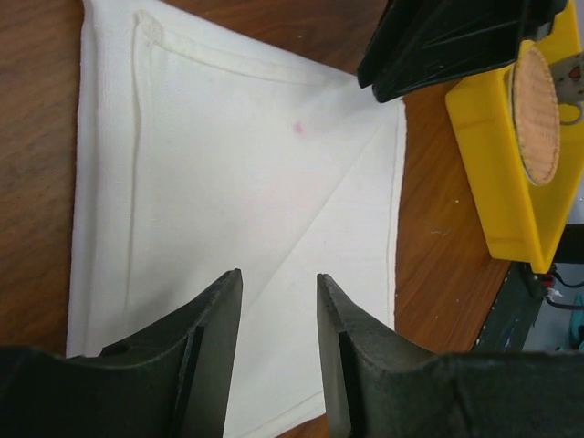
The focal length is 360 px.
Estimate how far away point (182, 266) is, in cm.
19.2
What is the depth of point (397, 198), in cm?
31.8
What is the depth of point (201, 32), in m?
0.202
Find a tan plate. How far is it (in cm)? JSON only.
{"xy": [536, 113], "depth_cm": 46.0}
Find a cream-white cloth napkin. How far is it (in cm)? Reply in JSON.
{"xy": [232, 152], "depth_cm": 21.3}
